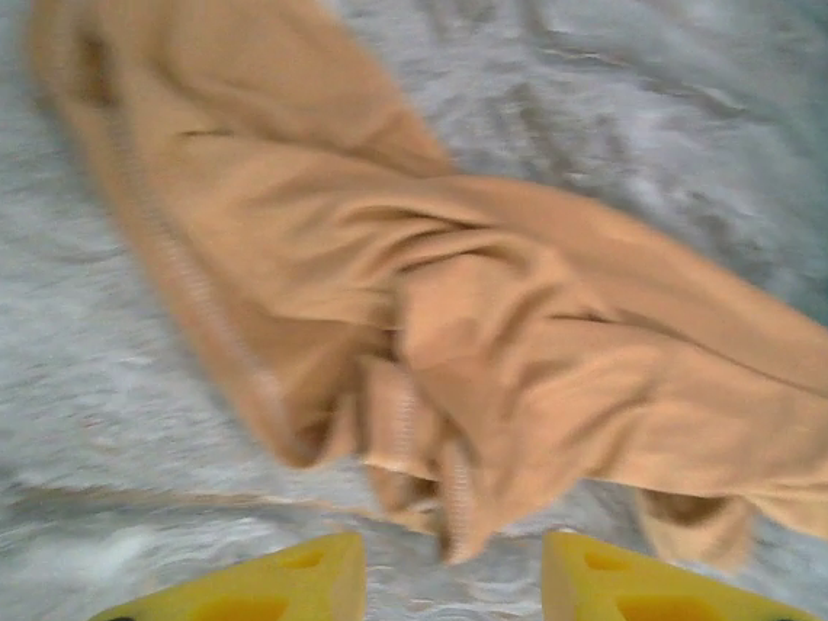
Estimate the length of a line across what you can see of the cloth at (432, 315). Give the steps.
Actual size ≈ 39.1 cm
Edges: (32, 64), (753, 517)
Size in the image = sqrt((753 - 32)^2 + (517 - 64)^2) = 851 px
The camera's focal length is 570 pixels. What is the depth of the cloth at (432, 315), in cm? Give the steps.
Depth = focal length * actual size / size in the image = 570 * 39.1 / 851 = 26.2 cm
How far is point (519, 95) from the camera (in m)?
0.300
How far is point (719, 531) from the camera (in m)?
0.320
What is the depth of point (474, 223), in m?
0.234
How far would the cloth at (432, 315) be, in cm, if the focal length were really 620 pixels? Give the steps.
Depth = focal length * actual size / size in the image = 620 * 39.1 / 851 = 28.5 cm
